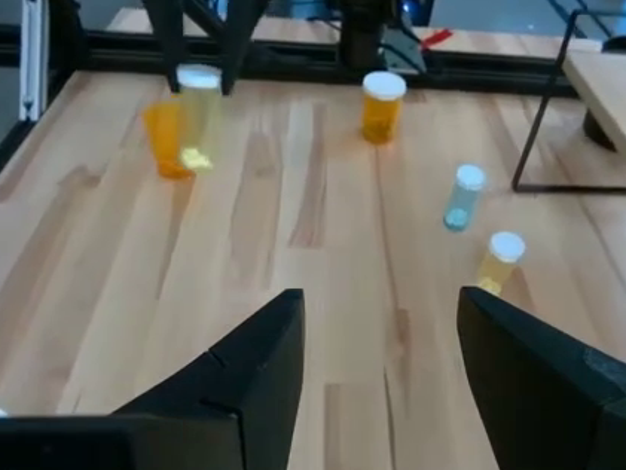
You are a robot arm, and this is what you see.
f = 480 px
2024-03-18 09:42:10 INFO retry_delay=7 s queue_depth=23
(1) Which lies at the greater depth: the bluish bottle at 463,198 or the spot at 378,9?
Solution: spot at 378,9
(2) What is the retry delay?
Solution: 7 s
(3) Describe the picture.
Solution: Black gripper fingers reach over a wooden table with small, white-lidded bottles on it, while another dark gripper is at a bottle near the back.
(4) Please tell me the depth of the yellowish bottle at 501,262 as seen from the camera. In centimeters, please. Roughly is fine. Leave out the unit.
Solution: 36
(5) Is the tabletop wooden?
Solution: Yes, the tabletop is made of wood.
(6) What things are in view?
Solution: A wooden table, several small bottles with white lids, an orange cup-like item, a black metal frame, and black gripper parts are in view.
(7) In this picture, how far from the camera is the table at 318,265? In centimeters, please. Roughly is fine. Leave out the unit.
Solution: 42
